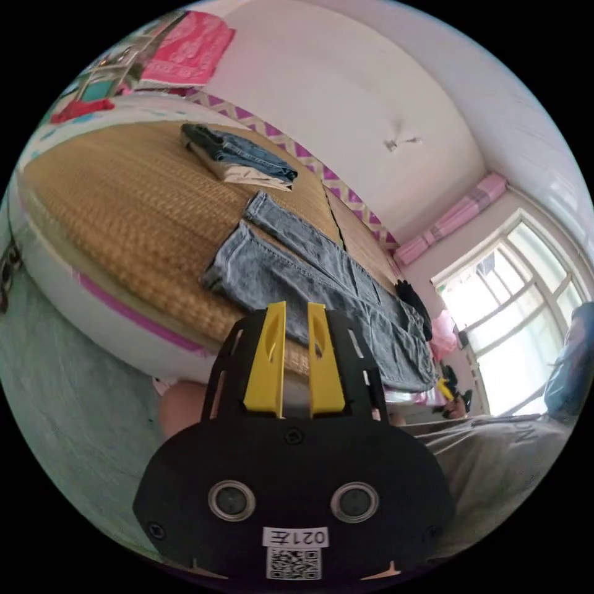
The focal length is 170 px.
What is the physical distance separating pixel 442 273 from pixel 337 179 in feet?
7.41

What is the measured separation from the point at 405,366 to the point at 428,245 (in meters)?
2.87

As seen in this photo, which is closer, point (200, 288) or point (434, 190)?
point (200, 288)

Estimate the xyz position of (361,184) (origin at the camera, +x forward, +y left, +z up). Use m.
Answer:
(2.302, -0.983, 1.877)

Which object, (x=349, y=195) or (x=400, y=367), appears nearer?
(x=400, y=367)

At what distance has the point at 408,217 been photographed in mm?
2602

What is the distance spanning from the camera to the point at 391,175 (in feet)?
6.91

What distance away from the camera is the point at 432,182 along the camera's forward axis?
201.3 cm

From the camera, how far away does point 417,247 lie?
261.2 cm

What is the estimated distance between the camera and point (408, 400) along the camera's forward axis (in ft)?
2.00

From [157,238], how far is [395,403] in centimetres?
87.1

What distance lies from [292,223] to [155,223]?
0.47 m

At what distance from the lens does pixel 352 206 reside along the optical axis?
2.59 meters

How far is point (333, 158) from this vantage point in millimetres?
2030

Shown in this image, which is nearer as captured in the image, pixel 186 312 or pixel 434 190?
pixel 186 312

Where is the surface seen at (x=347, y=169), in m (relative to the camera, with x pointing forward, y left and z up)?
(2.146, -0.724, 2.023)

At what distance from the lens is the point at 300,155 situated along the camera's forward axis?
2002 mm

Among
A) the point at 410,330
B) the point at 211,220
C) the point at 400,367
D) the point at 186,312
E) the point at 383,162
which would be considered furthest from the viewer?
the point at 383,162

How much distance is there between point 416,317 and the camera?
1.18 meters

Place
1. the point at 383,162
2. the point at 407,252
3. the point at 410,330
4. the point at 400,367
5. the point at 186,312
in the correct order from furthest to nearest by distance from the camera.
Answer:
the point at 407,252
the point at 383,162
the point at 410,330
the point at 400,367
the point at 186,312

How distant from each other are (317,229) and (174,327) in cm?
67.7

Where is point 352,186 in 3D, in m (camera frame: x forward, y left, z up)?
(2.346, -0.845, 1.837)

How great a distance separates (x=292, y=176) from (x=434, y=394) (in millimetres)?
1650
